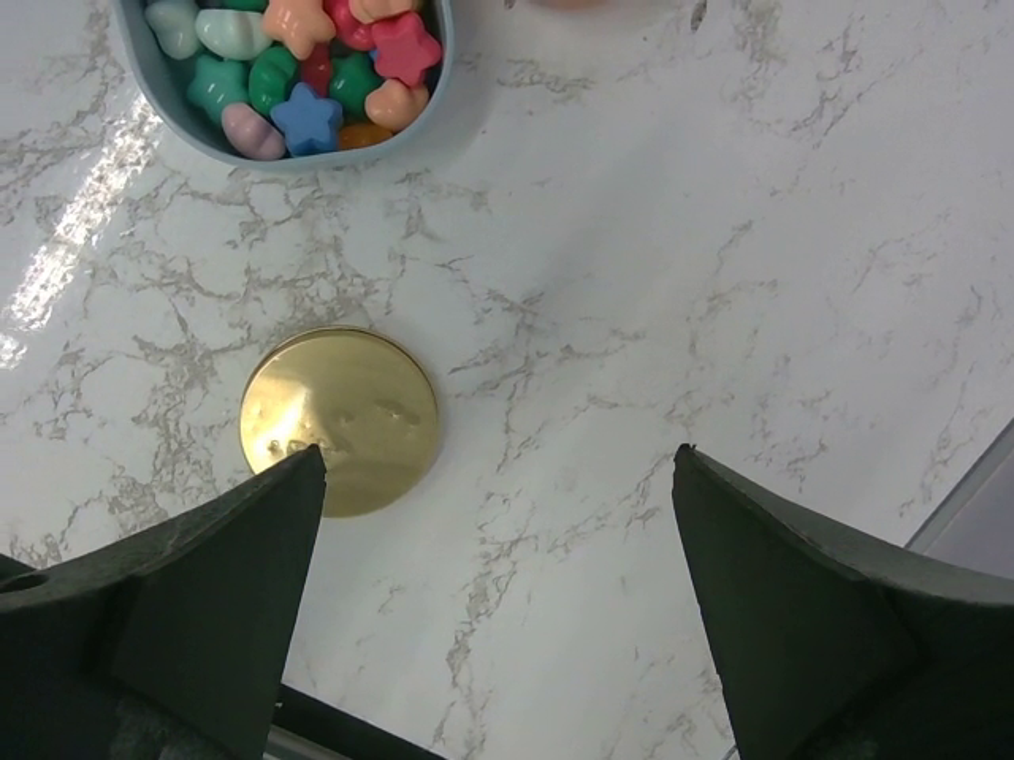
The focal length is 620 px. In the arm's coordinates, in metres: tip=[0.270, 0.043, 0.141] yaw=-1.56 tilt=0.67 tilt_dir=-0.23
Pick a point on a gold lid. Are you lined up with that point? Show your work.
Gold lid: at (339, 388)
Where the gripper would land if it went straight down: (445, 364)
Offset right in the picture ~ -0.045 m
Offset up in the picture ~ -0.007 m
Picture right, in the arm's axes = (cos(yaw), sin(yaw)) = (cos(-1.56), sin(-1.56)) = (0.011, -1.000)
Picture up, in the arm's axes = (-sin(yaw), cos(yaw)) = (1.000, 0.011)
Move = offset right * picture right + offset up * picture up = -0.045 * (0.011, -1.000) + (-0.007) * (1.000, 0.011) = (-0.007, 0.045) m
New position = tip + move = (0.270, 0.043) + (-0.007, 0.045) = (0.263, 0.088) m
Length of the move = sqrt((-0.007)**2 + 0.045**2) = 0.046 m
Lined up (within 0.02 m)? 0.046 >= 0.02, so no
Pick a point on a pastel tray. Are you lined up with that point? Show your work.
Pastel tray: at (163, 78)
Where the gripper would land if it went straight down: (445, 364)
Offset right in the picture ~ -0.095 m
Offset up in the picture ~ 0.109 m
Picture right, in the arm's axes = (cos(yaw), sin(yaw)) = (cos(-1.56), sin(-1.56)) = (0.011, -1.000)
Picture up, in the arm's axes = (-sin(yaw), cos(yaw)) = (1.000, 0.011)
Move = offset right * picture right + offset up * picture up = -0.095 * (0.011, -1.000) + 0.109 * (1.000, 0.011) = (0.108, 0.096) m
New position = tip + move = (0.270, 0.043) + (0.108, 0.096) = (0.378, 0.139) m
Length of the move = sqrt(0.108**2 + 0.096**2) = 0.144 m
Lined up (within 0.02 m)? 0.144 >= 0.02, so no
